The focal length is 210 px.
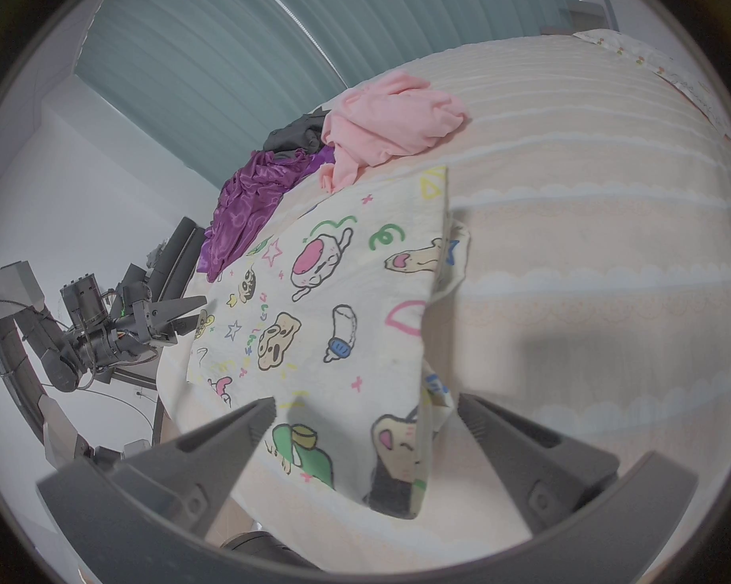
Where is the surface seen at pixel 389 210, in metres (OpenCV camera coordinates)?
(0.014, -0.048, 0.116)

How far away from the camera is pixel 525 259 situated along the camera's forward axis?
4.22 inches

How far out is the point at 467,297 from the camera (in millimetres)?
117

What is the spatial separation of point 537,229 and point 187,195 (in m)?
2.46

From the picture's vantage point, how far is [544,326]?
0.09m

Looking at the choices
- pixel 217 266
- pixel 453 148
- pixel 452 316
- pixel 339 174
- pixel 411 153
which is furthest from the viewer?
pixel 217 266

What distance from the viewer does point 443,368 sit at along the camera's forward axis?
0.10m

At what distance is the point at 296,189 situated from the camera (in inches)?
14.02

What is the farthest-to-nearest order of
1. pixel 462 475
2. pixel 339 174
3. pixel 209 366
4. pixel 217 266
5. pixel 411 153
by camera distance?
1. pixel 217 266
2. pixel 339 174
3. pixel 411 153
4. pixel 209 366
5. pixel 462 475

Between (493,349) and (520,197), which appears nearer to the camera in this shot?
(493,349)

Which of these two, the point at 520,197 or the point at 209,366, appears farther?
the point at 209,366

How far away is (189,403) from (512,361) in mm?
411

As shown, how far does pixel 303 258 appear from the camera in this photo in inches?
5.74

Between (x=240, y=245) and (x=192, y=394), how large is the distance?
271 mm

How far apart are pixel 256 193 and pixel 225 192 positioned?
0.335 feet

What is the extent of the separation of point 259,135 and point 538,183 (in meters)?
1.91

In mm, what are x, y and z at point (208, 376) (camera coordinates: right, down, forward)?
(-152, 81, 159)

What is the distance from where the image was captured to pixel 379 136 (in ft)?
0.71

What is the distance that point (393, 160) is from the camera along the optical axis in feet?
0.77

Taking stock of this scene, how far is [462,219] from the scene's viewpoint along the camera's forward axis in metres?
0.15

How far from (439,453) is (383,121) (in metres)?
0.30

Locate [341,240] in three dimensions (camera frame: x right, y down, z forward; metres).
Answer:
(-0.015, -0.032, 0.126)

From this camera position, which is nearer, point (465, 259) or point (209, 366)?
point (465, 259)
